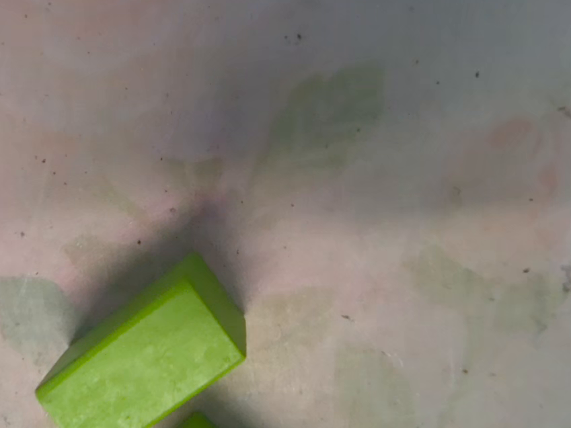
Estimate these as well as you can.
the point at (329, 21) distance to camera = 14.9cm
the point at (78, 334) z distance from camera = 15.8cm
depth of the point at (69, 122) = 14.3cm
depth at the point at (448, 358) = 17.7cm
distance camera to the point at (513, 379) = 18.1cm
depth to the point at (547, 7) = 15.8cm
